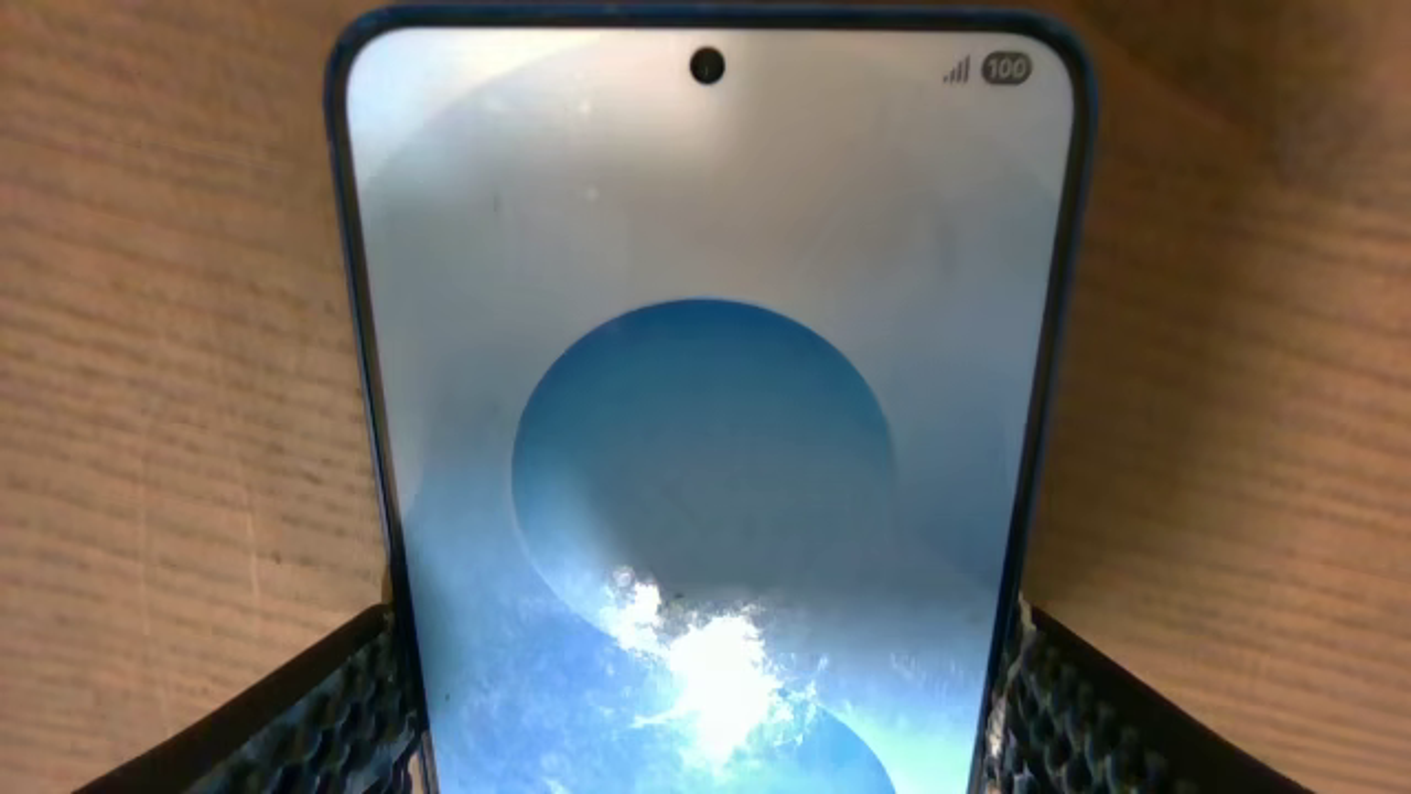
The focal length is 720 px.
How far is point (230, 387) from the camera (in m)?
0.086
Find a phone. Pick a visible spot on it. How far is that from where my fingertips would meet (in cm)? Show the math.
Where the fingertips would meet: at (704, 652), depth ≈ 9.5 cm
Phone: at (713, 212), depth ≈ 6.9 cm
Forward = object depth − fingertip depth = 6.9 − 9.5 = -2.6 cm
Right of the fingertips ≈ 0.1 cm
Down from the fingertips ≈ -5.1 cm
Total distance = √(forward² + right² + down²) = √((-2.6)² + 0.1² + (-5.1)²) = 5.7 cm
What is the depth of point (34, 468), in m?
0.089
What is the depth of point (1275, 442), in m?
0.088
